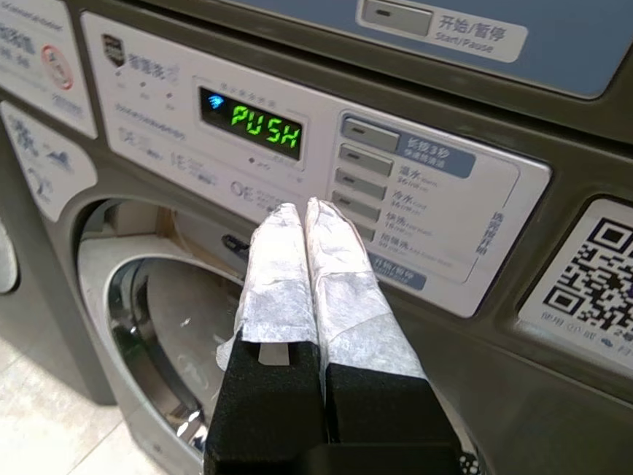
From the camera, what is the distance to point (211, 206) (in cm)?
34.1

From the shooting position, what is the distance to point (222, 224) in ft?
1.15

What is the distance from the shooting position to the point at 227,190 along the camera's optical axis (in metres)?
0.32

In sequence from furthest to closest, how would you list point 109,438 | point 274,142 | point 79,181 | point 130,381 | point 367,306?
point 109,438 > point 130,381 > point 79,181 > point 274,142 > point 367,306

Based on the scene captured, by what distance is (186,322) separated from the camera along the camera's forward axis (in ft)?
2.05

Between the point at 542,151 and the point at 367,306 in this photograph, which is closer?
the point at 367,306

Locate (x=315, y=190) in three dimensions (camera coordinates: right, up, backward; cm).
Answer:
(-0.2, 2.7, -27.9)

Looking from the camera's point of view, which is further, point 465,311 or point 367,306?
point 465,311

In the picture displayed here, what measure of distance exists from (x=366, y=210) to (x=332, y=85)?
73mm

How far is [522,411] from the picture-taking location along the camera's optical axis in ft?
1.07

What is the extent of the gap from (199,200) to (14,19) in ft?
0.67

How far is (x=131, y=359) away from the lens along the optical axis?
26.60 inches

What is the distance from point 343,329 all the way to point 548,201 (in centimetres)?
17.0

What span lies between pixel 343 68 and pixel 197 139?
4.67 inches

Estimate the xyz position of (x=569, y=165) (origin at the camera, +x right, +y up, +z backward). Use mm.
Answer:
(105, 30, -209)

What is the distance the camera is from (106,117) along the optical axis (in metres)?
0.34

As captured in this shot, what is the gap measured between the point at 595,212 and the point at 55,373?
4.180ft

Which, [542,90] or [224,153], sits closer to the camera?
[542,90]

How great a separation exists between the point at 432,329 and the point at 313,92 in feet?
0.56

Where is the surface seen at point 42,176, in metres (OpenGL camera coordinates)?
(-0.298, 0.067, -0.481)

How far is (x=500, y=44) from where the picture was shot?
0.19 metres

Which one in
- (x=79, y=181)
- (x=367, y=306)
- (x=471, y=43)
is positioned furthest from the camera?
(x=79, y=181)

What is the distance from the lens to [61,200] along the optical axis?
49.0cm
